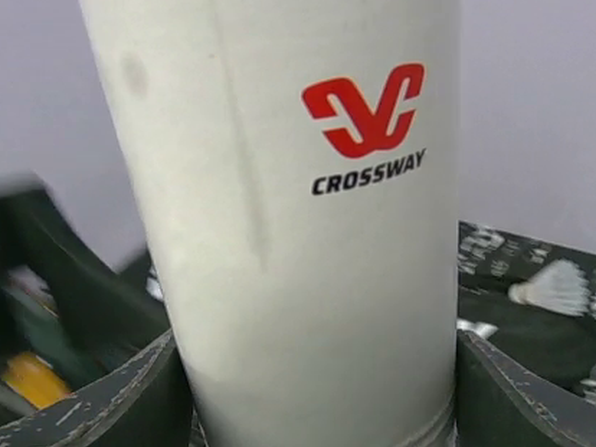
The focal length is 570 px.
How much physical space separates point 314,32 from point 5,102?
853 millimetres

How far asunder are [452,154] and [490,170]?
2.257ft

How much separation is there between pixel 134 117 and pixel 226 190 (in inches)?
0.71

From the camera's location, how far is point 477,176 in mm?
766

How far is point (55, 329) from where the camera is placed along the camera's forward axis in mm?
316

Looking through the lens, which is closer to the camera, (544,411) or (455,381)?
(544,411)

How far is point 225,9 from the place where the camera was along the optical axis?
0.247 feet

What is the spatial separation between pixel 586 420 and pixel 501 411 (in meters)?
0.02

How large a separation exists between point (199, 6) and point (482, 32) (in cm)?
63.6

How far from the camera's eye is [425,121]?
90mm

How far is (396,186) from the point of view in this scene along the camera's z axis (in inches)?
3.54

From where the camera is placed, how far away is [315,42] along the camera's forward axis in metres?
0.08

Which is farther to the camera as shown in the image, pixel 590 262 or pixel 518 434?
pixel 590 262

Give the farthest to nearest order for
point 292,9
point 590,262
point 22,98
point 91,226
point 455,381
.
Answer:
point 91,226 → point 22,98 → point 590,262 → point 455,381 → point 292,9

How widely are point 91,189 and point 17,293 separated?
0.66 metres

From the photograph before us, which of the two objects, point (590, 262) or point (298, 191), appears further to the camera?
point (590, 262)

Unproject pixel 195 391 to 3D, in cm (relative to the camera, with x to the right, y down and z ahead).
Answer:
(-2.2, 3.6, 12.0)

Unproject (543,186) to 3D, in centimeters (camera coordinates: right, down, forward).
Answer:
(31.4, -4.8, 70.6)

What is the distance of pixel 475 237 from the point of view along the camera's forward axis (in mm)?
790

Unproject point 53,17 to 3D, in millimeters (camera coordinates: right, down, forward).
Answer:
(-342, -288, 840)

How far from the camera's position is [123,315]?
0.30 meters

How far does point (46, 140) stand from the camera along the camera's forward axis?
0.87m

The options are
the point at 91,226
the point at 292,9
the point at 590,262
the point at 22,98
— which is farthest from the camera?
the point at 91,226
